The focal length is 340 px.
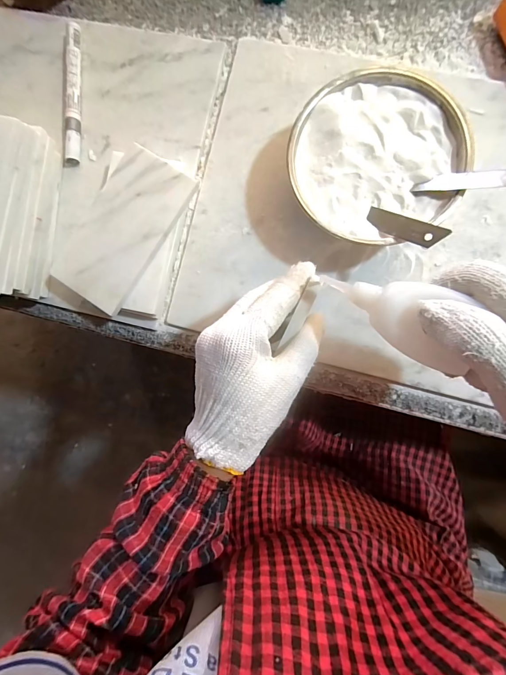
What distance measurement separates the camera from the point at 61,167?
0.355 meters

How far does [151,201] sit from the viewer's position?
1.047 feet

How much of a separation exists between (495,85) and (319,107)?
0.621ft

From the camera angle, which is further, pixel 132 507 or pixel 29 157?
pixel 29 157

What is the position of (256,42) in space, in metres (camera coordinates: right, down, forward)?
(0.004, -0.304, 0.353)

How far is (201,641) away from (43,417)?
4.084ft

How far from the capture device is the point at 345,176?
29.0 centimetres

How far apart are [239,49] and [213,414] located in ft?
1.215

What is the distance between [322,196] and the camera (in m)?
0.289

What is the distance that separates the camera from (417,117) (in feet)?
0.954

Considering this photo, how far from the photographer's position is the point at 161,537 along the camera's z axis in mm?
226

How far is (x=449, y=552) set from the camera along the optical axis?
41.5cm

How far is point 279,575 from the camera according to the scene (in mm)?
226

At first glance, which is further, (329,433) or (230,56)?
(329,433)

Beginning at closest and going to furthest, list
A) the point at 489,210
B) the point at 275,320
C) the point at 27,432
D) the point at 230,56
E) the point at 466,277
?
the point at 466,277
the point at 275,320
the point at 489,210
the point at 230,56
the point at 27,432

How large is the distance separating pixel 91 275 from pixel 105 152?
5.55 inches

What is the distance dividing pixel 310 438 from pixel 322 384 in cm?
15.1

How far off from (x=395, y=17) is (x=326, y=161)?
205mm

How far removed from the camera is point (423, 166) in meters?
0.289

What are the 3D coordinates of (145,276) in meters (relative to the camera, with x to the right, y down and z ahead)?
(-0.102, -0.058, 0.325)

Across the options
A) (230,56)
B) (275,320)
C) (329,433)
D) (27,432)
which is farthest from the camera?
(27,432)

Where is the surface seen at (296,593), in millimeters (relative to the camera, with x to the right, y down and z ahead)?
(27, 157, 210)

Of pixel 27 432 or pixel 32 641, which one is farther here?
pixel 27 432
